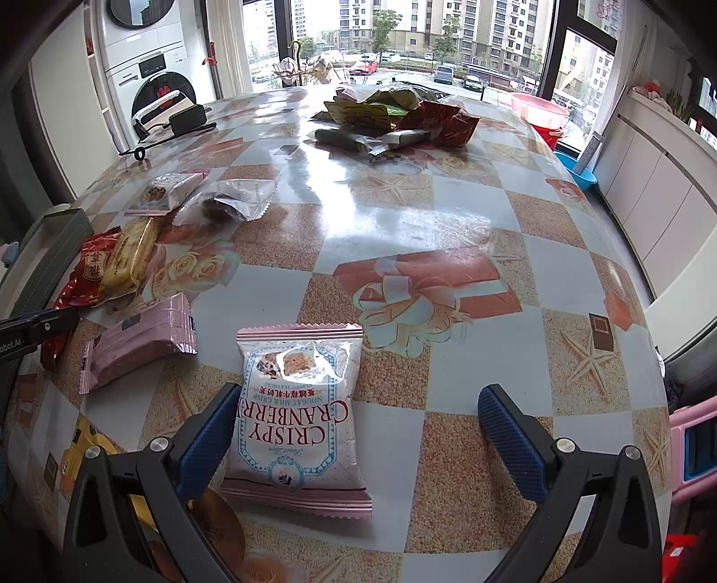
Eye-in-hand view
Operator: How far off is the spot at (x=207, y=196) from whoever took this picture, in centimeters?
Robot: 16.4 centimeters
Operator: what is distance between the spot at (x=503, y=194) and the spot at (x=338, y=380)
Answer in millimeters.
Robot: 204 millimeters
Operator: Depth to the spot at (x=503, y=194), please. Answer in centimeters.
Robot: 19.9 centimeters
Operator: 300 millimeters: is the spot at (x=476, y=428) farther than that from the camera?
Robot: no
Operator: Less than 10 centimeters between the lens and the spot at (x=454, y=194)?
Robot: no
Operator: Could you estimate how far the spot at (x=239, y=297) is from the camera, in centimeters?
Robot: 14.2 centimeters
